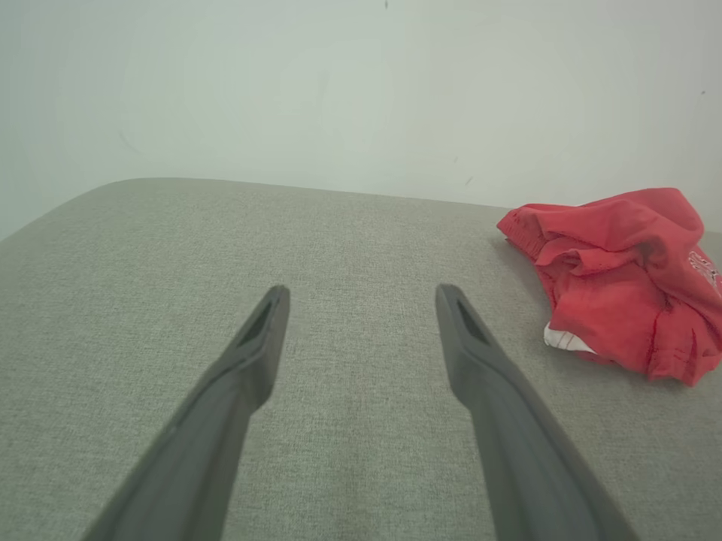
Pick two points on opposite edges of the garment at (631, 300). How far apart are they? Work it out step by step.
Physical size ≈ 13.8 cm
Edges: (591, 203), (664, 378)
Apparent size = √((664 - 591)² + (378 - 203)²) = 190 px
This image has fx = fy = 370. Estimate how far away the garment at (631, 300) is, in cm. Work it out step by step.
Distance = focal length · physical size / apparent size = 370 · 13.8 / 190 = 26.9 cm
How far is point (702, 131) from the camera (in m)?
0.622
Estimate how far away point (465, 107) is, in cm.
59.0
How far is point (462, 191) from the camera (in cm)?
66.5
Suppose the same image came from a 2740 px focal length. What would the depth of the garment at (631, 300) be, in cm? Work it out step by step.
Distance = focal length · physical size / apparent size = 2740 · 13.8 / 190 = 199.0 cm
